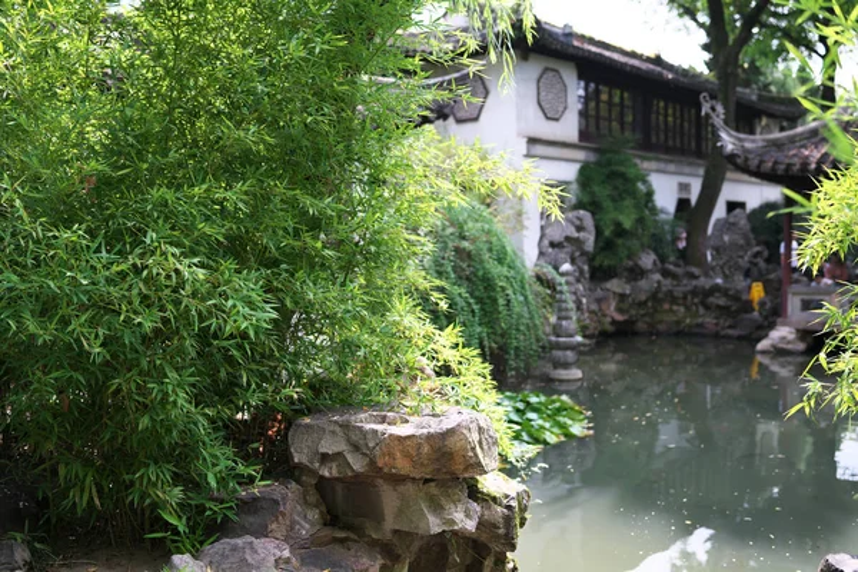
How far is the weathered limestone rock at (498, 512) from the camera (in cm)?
293.4
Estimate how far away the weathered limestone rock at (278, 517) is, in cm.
250.0
